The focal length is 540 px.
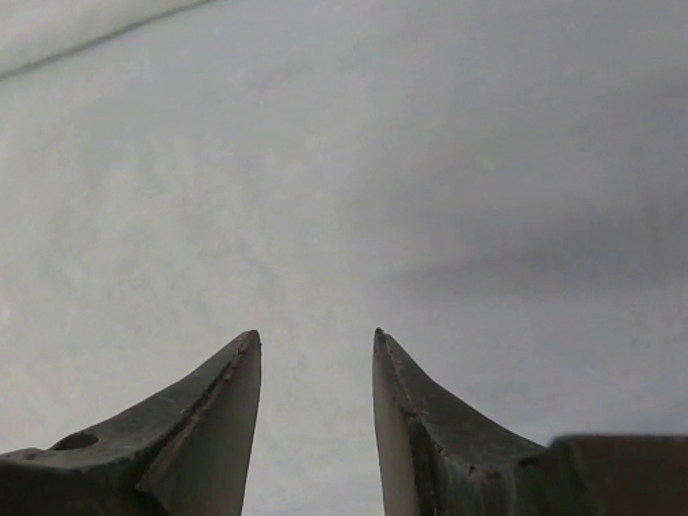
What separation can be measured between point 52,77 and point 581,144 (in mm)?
201

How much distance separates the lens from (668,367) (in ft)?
0.670

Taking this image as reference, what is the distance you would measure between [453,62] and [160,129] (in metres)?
0.112

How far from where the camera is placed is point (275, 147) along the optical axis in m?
0.205

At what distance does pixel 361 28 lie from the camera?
0.626ft

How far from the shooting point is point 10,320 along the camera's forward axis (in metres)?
0.240

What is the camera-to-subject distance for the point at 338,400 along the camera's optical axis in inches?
8.92

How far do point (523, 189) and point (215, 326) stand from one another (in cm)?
13.4

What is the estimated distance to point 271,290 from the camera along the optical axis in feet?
0.719

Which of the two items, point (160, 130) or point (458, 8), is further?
point (160, 130)

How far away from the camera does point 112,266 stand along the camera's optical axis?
226 millimetres

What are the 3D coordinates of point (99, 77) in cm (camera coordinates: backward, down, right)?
(-20.8, -7.0, -9.5)

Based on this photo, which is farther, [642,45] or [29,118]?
[29,118]

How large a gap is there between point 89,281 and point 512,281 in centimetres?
17.6

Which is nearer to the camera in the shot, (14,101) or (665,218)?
(665,218)

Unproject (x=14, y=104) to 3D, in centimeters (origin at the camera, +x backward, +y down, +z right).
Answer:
(-21.5, -6.2, -13.3)

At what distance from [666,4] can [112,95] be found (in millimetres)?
197

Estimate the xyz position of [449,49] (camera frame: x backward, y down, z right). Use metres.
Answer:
(-0.188, -0.072, 0.036)

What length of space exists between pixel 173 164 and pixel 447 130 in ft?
0.349

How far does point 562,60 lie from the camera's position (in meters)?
0.184

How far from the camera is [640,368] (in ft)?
0.674
